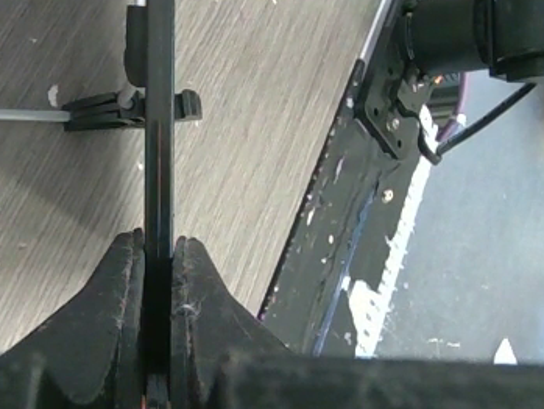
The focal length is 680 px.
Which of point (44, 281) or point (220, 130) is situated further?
point (220, 130)

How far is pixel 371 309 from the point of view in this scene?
0.53 metres

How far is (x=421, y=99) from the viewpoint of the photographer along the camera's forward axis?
22.63 inches

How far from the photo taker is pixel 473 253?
664 mm

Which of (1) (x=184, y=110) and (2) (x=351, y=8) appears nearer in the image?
(1) (x=184, y=110)

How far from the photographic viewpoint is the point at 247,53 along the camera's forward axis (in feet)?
1.37

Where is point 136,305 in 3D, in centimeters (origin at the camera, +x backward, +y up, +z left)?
(-10.3, -1.6, 2.1)

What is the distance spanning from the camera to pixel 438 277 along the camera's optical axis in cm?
61.2

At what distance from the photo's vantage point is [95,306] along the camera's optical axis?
9.7 centimetres

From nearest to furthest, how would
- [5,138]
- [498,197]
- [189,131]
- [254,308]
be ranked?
[5,138] < [189,131] < [254,308] < [498,197]

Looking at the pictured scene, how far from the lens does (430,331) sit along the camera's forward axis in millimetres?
601

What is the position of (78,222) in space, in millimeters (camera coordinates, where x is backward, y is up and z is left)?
(-321, -9, 95)

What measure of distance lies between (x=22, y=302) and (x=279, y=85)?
0.23 metres

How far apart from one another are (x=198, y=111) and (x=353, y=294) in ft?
0.71

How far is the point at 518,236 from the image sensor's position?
75.2 centimetres

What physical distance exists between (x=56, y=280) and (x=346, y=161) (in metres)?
0.26

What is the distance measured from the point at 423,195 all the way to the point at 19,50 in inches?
15.21

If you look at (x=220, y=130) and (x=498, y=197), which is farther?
(x=498, y=197)

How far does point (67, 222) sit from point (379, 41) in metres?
0.31

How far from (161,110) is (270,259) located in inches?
12.32

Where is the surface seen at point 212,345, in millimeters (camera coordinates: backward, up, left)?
(-85, -17, 8)

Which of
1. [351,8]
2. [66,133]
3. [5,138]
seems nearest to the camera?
[5,138]

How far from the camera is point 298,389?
1.36 inches
